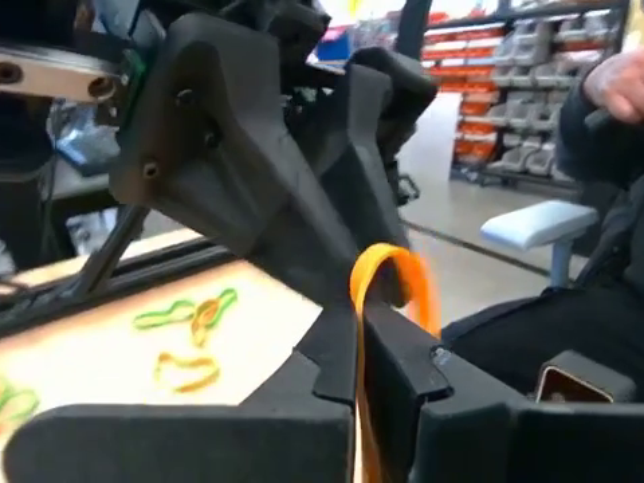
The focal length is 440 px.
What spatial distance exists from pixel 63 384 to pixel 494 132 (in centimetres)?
358.1

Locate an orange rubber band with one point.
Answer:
[383, 290]

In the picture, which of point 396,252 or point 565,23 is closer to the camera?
point 396,252

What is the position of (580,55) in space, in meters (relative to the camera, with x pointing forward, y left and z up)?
(2.909, -1.724, 1.241)

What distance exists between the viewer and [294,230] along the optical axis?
0.375ft

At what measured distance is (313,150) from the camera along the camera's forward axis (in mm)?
152

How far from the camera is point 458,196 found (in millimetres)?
3325

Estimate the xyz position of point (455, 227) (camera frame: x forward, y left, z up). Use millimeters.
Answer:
(2761, -843, 89)

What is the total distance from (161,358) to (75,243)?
52.9 cm

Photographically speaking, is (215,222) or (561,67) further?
(561,67)

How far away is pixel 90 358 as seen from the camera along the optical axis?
40.2cm

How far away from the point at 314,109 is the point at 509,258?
238.2cm

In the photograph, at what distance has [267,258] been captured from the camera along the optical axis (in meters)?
0.121

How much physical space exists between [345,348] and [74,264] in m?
0.595

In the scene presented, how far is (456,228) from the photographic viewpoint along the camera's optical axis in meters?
2.735

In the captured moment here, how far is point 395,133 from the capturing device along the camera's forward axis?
20.4cm

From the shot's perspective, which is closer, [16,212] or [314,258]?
[314,258]

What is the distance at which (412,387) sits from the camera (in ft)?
0.209
